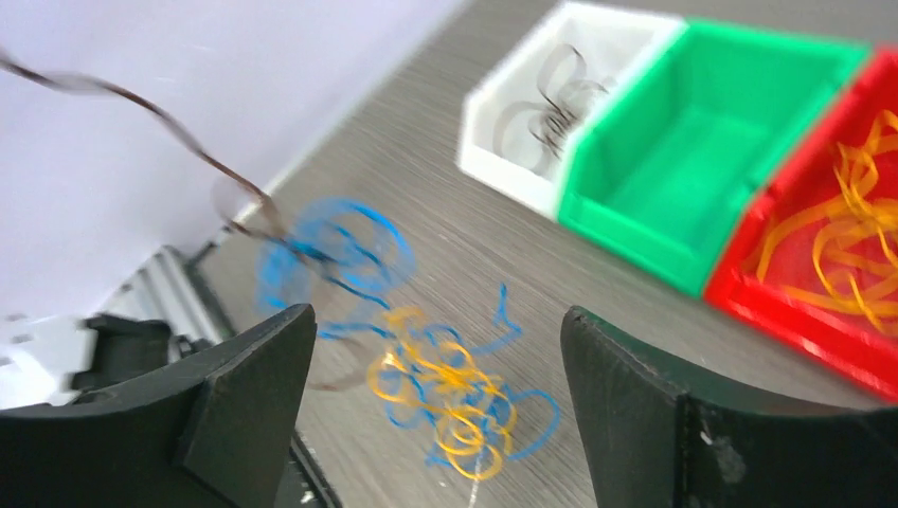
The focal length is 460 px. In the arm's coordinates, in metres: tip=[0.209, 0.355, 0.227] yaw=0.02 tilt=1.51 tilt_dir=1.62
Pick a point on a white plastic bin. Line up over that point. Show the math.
White plastic bin: pixel (618, 37)
Where the gripper would land: (560, 457)
Offset right in the picture ≈ 0.117 m
Offset up in the picture ≈ 0.322 m
Picture right, in the arm's axes = (cos(yaw), sin(yaw)) = (cos(0.02), sin(0.02)) = (1.000, 0.020)
Picture up, in the arm's axes = (-sin(yaw), cos(yaw)) = (-0.020, 1.000)
Move = offset right * picture right + offset up * picture up = 0.117 * (1.000, 0.020) + 0.322 * (-0.020, 1.000) = (0.111, 0.324) m
Target = tip + move = (0.209, 0.355) + (0.111, 0.324) = (0.320, 0.679) m
Distance to move = sqrt(0.111^2 + 0.324^2) = 0.342 m
Lined up already (within 0.02 m)? 0.342 >= 0.02, so no
